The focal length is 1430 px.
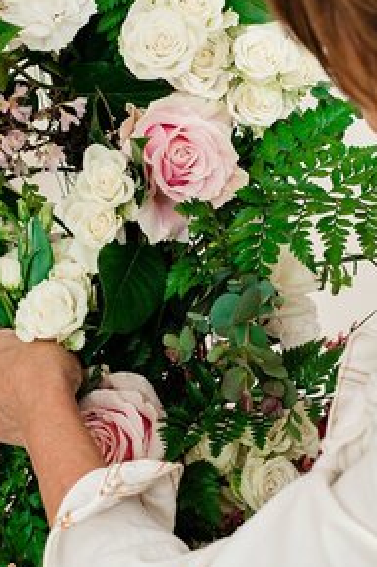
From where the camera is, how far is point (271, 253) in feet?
3.60

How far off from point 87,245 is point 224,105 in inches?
6.0

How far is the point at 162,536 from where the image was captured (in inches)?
36.6

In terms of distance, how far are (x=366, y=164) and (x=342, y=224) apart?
49mm

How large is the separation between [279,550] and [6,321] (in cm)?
42

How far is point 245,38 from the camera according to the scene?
109cm

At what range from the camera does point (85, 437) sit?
1.01 meters

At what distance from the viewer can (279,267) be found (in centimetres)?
119

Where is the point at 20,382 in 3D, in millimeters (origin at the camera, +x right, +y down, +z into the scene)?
(-123, 73, 1054)

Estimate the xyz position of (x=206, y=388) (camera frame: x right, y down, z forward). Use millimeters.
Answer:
(14, 85, 1159)

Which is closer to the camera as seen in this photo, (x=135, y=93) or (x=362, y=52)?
(x=362, y=52)

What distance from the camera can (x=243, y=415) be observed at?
113 centimetres

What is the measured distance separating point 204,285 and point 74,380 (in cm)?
14

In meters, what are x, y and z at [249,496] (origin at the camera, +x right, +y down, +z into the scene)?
(0.05, 0.17, 1.14)

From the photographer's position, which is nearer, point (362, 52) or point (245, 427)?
point (362, 52)

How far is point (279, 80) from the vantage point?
1.10m

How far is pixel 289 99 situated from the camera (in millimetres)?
1124

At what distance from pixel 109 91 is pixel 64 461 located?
1.03 feet

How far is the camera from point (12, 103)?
112 centimetres

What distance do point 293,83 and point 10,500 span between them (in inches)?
16.3
